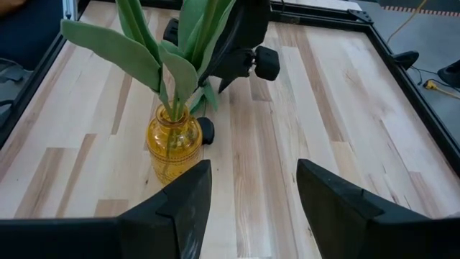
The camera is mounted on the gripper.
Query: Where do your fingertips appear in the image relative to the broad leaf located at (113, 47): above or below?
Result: In the image, the fingertips are below the broad leaf located at (113, 47).
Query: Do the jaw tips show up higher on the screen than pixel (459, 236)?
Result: Yes.
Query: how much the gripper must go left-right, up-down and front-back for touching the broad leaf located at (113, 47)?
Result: For the jaws to reach the broad leaf located at (113, 47), they need to travel 6.4 centimeters left, 5.5 centimeters up and 1.4 centimeters forward.
